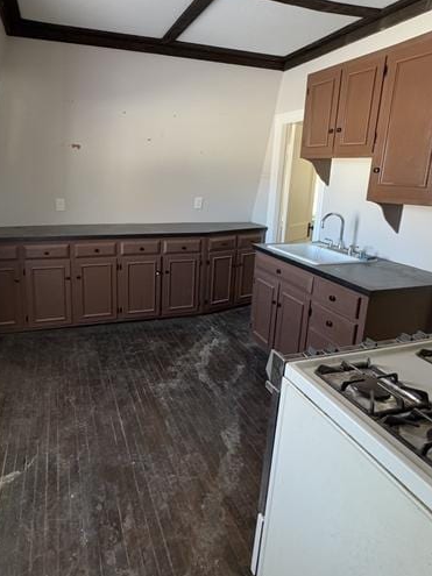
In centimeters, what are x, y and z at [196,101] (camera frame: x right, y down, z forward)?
(-21, -181, 348)

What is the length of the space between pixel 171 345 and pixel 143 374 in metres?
0.49

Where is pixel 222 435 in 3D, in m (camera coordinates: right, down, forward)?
(0.02, 0.81, 2.24)

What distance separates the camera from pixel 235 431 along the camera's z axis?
7.53 ft

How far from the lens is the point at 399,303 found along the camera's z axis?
2.27 metres

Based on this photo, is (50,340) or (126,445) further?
(50,340)

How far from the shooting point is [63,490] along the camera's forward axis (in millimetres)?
1770

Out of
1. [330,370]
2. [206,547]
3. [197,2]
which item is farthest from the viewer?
[197,2]

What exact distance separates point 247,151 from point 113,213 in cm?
157

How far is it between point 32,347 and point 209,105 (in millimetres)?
2742

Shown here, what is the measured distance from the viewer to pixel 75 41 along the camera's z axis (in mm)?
2828

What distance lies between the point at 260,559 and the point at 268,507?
241mm

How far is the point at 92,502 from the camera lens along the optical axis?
68.4 inches

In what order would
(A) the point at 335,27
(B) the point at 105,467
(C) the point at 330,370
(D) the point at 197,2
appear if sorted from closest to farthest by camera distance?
(C) the point at 330,370 → (B) the point at 105,467 → (D) the point at 197,2 → (A) the point at 335,27

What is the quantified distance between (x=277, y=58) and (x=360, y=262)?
2180 mm

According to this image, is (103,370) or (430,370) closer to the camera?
(430,370)

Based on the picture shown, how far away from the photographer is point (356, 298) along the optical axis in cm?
221

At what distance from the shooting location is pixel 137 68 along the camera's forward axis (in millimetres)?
3140

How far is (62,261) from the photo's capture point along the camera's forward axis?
10.1ft

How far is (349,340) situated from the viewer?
2.29 metres

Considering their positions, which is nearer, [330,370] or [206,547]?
[330,370]

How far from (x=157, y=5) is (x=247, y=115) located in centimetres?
159

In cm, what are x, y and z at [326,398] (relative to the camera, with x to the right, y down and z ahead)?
(28, 28, 106)
